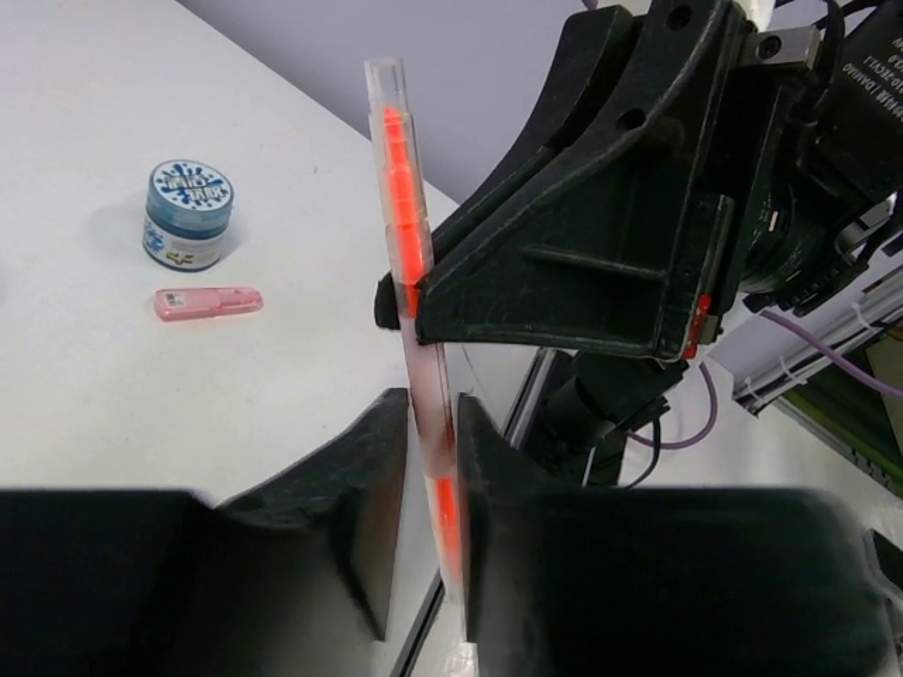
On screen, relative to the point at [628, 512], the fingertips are higher.
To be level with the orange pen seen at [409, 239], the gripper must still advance 1.9 centimetres.
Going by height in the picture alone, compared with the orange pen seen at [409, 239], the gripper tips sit lower.
